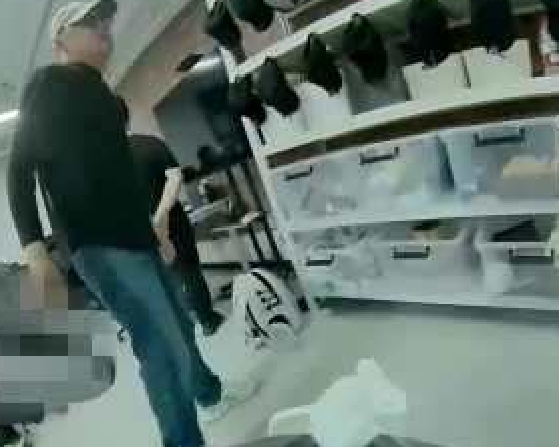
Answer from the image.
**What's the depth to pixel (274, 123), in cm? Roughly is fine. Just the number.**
155

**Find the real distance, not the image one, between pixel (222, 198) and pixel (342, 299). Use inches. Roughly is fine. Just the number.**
63

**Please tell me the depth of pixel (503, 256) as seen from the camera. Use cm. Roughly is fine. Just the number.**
92

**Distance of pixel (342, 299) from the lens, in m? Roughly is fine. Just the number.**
1.87

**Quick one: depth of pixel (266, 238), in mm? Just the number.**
2665

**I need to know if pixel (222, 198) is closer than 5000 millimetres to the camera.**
yes

